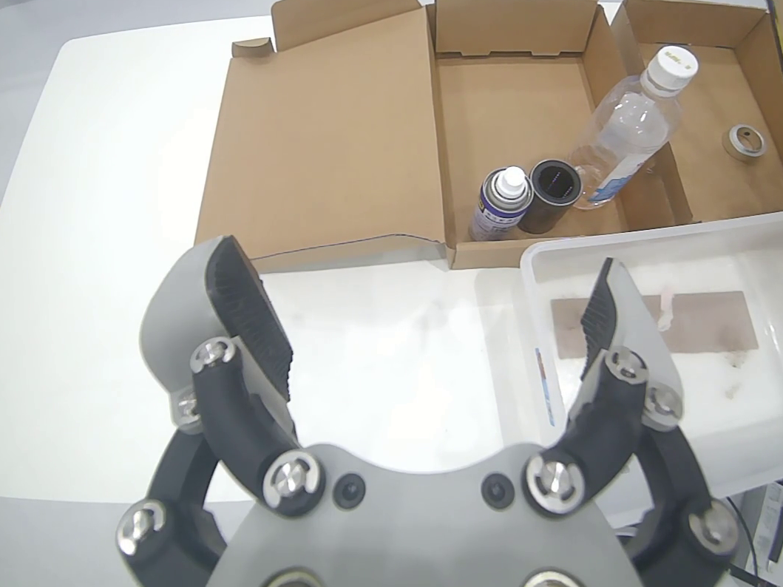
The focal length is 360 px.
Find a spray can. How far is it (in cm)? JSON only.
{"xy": [507, 188], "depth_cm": 28.9}
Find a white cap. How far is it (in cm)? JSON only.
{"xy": [671, 69], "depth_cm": 23.5}
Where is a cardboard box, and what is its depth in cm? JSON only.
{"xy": [356, 140], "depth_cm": 37.6}
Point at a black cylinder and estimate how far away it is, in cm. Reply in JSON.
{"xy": [557, 183], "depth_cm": 34.0}
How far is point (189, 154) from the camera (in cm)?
42.1
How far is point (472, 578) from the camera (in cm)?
5.1
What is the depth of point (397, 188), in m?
0.34
